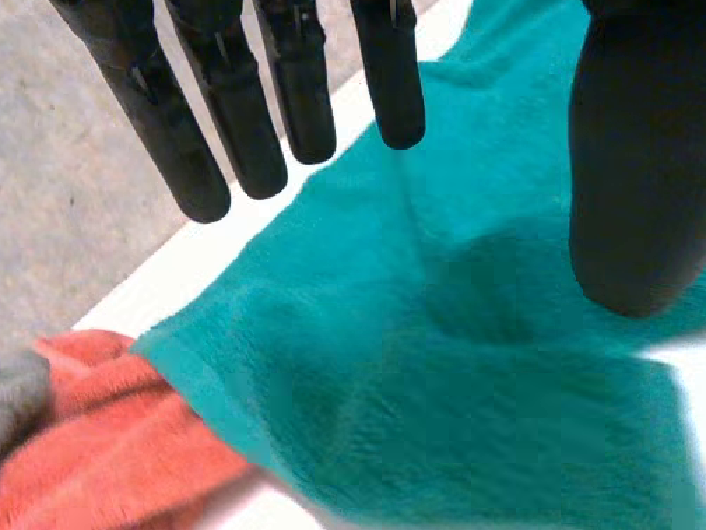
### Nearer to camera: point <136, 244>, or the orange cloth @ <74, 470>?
Pretty sure it's the orange cloth @ <74, 470>.

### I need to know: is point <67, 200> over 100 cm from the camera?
nope

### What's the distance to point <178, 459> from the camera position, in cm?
21.3 cm or so.

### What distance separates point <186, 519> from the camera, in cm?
Approximately 23.0 cm.

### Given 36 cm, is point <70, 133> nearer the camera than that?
nope

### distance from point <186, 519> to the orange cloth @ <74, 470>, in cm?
Roughly 4.8 cm.

